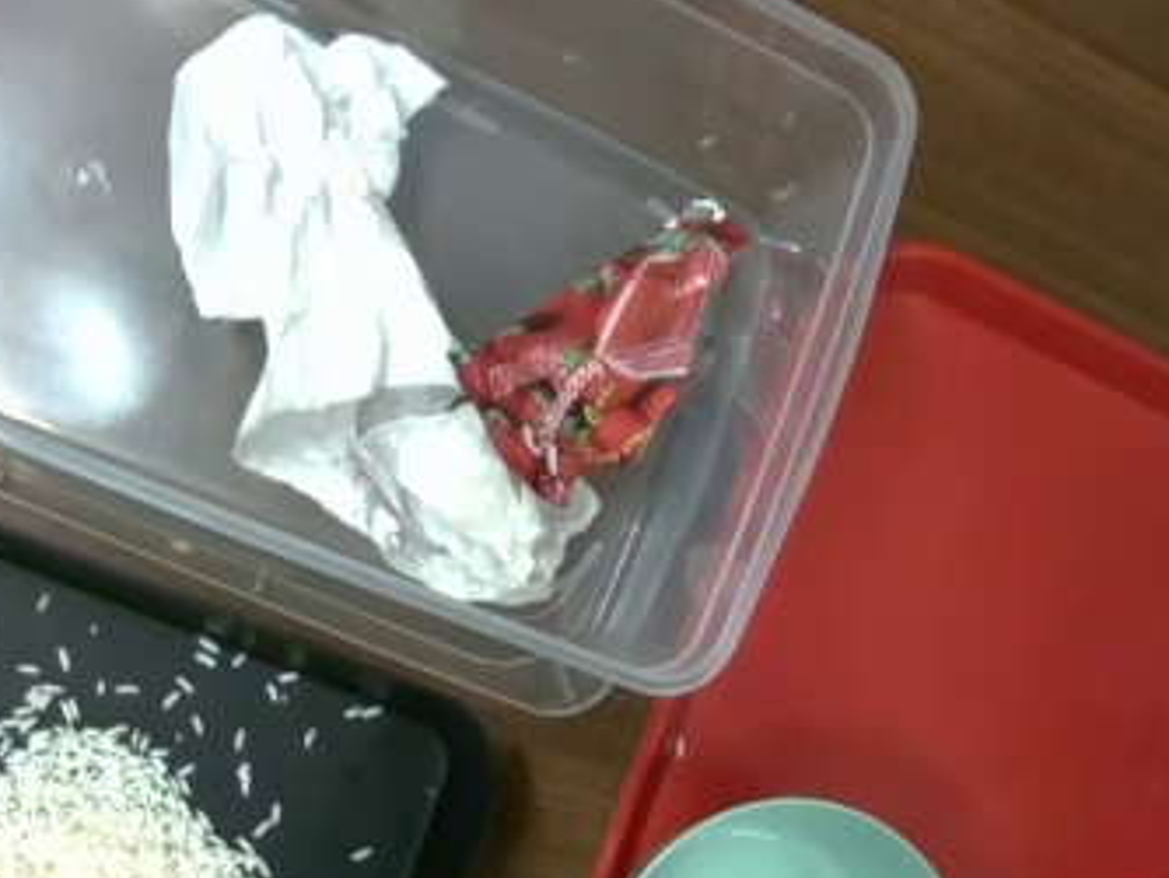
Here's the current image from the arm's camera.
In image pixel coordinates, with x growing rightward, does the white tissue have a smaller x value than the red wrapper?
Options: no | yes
yes
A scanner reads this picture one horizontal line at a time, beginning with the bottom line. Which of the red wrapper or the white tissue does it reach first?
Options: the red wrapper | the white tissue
the red wrapper
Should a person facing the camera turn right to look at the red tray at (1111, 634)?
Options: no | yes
no
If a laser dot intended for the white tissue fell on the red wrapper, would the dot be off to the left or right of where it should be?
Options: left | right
right
